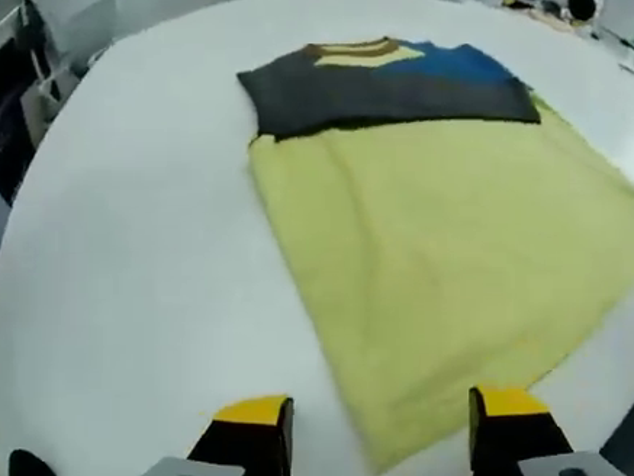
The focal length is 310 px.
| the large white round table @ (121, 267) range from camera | 0.186 metres. |
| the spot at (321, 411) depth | 0.129 metres. |
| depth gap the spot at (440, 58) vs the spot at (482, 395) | 0.257 metres. |
